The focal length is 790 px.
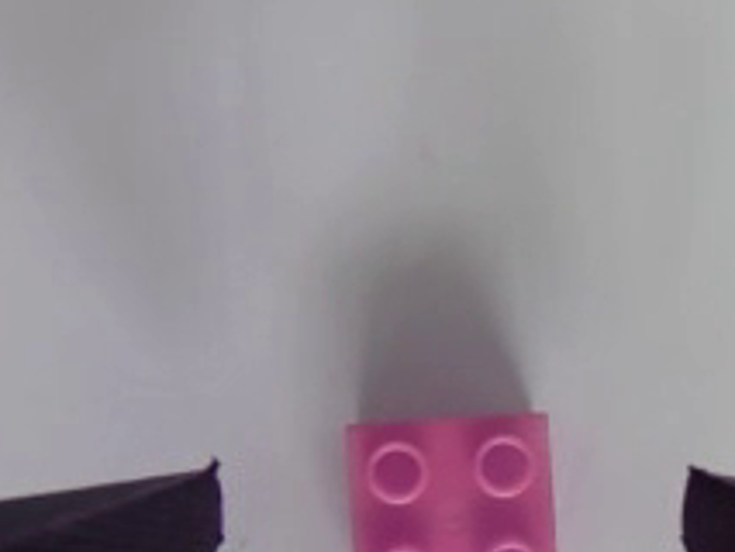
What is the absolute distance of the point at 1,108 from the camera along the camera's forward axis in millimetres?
159

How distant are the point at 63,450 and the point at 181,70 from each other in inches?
3.13

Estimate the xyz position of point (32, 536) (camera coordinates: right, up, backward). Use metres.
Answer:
(-0.031, -0.023, -0.064)

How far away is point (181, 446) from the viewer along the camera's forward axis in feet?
0.463

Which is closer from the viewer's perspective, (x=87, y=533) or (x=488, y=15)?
(x=87, y=533)

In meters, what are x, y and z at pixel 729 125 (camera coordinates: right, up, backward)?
(0.072, 0.031, -0.144)

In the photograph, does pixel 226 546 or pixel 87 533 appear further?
pixel 226 546

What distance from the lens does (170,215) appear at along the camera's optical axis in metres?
0.150

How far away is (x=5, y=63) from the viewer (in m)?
0.161

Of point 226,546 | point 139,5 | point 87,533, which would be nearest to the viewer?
point 87,533

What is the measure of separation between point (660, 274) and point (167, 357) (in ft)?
0.308

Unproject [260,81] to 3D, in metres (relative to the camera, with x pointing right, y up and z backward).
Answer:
(-0.022, 0.039, -0.154)

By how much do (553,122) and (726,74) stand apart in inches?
1.55

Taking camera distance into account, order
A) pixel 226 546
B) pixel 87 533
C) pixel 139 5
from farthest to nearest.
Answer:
pixel 139 5
pixel 226 546
pixel 87 533

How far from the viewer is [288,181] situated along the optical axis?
0.149 meters

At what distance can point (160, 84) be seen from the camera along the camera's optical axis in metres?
0.156

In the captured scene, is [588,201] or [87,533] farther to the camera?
[588,201]

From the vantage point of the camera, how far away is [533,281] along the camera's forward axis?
0.142 metres

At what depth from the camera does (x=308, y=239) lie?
147 millimetres

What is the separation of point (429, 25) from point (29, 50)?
8.9 cm

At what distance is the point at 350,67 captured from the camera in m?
0.153

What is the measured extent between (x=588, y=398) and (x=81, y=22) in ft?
0.435
